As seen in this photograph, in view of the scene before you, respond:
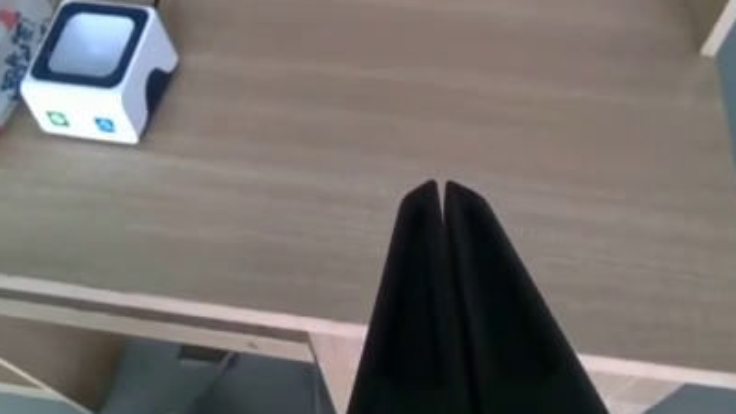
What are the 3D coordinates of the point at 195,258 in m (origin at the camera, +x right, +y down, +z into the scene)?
(-0.129, 0.039, 0.456)

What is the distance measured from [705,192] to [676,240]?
58 mm

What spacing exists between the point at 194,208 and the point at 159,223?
29 mm

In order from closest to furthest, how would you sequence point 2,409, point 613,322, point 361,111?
1. point 613,322
2. point 361,111
3. point 2,409

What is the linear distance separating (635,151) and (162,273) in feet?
1.298

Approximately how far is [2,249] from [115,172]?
0.102m

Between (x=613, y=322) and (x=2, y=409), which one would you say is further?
(x=2, y=409)

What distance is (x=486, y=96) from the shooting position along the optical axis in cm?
54.7

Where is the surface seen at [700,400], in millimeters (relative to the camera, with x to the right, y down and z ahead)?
(624, 362, 1086)

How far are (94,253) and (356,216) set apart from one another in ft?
0.658

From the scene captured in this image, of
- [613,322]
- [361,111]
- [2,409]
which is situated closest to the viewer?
[613,322]

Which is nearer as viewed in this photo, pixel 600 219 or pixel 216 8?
pixel 600 219

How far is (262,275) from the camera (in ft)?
1.463

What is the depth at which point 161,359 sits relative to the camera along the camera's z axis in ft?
3.620

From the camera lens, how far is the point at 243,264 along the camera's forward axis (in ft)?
1.483

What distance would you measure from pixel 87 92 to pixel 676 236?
482mm

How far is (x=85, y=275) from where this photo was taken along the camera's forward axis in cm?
45.0

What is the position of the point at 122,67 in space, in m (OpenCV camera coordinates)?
(-0.201, -0.115, 0.505)

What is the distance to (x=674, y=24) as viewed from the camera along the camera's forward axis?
59.3cm

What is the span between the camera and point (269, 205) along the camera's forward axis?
1.582 ft

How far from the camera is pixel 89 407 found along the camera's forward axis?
1.046m

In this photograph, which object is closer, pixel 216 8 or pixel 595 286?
pixel 595 286

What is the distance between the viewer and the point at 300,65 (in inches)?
22.63
